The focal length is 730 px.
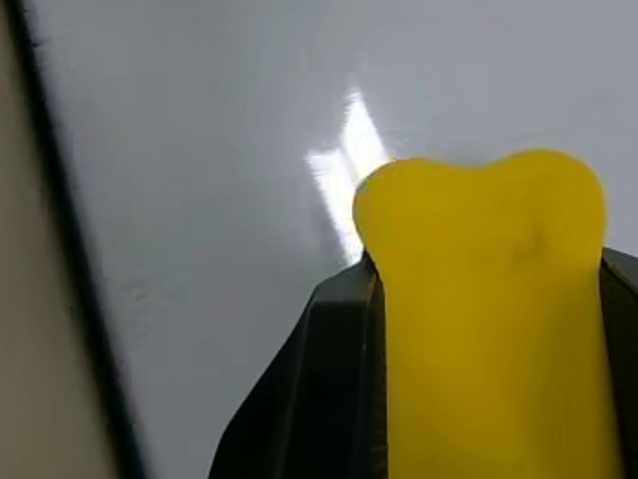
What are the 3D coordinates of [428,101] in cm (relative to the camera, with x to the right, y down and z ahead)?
(2.0, -2.5, 12.7)

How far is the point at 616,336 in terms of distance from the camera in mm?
81

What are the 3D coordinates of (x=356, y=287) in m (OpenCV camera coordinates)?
(0.005, 0.006, 0.089)

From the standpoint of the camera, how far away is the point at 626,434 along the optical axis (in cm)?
7.8

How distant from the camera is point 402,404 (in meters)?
0.08

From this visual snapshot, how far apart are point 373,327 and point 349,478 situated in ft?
0.08

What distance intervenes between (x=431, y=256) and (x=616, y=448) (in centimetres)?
3.2

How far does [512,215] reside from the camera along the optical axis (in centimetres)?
9.2

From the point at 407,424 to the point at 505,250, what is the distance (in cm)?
2.5

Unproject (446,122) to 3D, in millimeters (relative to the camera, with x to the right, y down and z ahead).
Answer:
(23, -21, 126)

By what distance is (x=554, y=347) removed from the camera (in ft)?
0.28

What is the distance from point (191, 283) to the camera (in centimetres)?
11.7

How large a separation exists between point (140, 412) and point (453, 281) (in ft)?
0.17

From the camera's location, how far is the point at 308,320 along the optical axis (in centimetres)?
8.3

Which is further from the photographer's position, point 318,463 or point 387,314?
point 387,314

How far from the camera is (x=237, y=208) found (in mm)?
121

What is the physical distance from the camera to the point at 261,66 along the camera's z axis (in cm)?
13.0

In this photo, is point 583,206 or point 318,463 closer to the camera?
point 318,463
